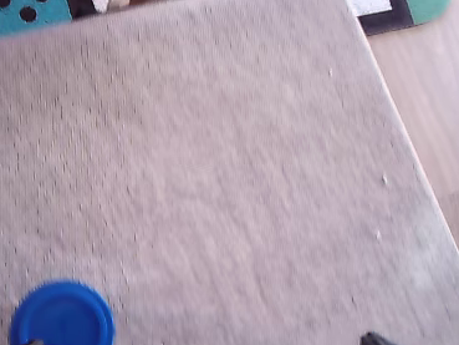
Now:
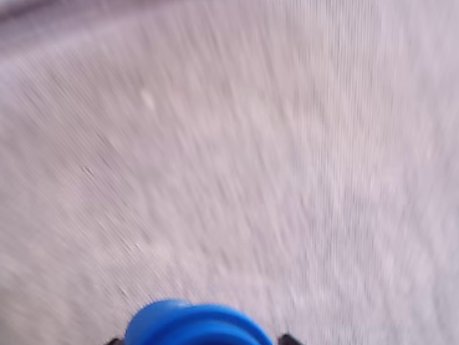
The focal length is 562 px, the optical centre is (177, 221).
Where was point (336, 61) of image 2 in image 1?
[147, 81]
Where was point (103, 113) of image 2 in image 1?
out of view
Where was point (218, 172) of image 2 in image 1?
[50, 166]
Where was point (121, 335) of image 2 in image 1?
out of view
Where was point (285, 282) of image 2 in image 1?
[118, 263]
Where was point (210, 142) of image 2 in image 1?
[42, 141]
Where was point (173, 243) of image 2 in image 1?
[10, 228]
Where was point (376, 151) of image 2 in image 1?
[188, 151]
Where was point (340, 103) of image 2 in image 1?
[153, 113]
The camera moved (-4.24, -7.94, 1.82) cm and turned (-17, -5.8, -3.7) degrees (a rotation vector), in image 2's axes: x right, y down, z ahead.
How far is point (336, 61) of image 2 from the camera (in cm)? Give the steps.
Match in image 1: (147, 81)
Lens distortion: small
Corrected for the turn = (147, 81) rotated by (17, 5.8, 3.7) degrees = (220, -117)
Shift in y = -117 - 61 = -178 px
Pixels from centre = -117 - 221 = -338 px
Depth = (focal length * move down - pixels from centre * move ahead) / shift = (562 * (-7.94) - (-338) * 1.82) / (-178) = (-4462.28 - (-615.16)) / (-178) = -3847.12 / (-178) = 21.6 cm
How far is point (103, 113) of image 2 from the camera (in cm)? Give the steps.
Match in image 1: out of view, so can't triangulate
Depth ≈ 20.4 cm
